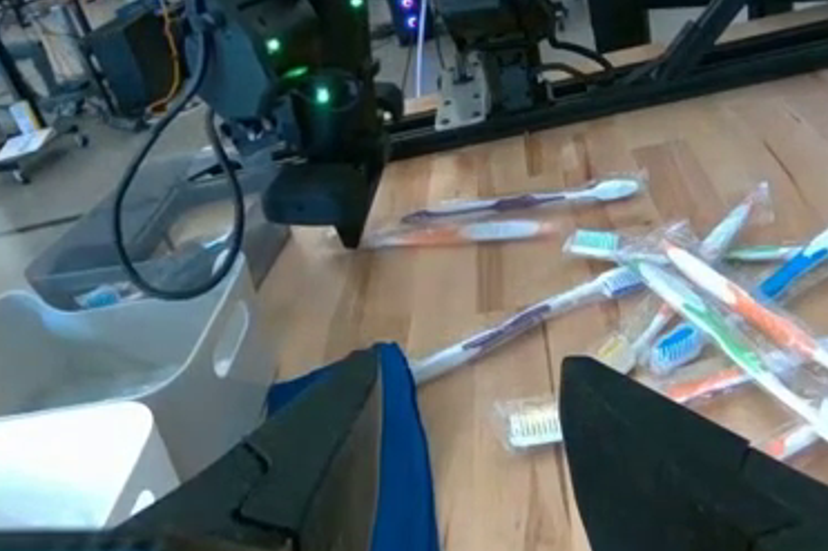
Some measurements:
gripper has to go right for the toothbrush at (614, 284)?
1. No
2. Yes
2
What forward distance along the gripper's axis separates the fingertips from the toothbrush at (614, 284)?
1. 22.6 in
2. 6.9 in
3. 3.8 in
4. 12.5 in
4
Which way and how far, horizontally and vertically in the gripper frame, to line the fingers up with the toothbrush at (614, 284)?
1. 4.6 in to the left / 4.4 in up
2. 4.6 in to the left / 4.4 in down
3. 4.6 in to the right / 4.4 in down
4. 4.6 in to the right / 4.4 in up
3
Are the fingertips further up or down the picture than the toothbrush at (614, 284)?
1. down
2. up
1
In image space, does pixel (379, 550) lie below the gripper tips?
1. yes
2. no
1
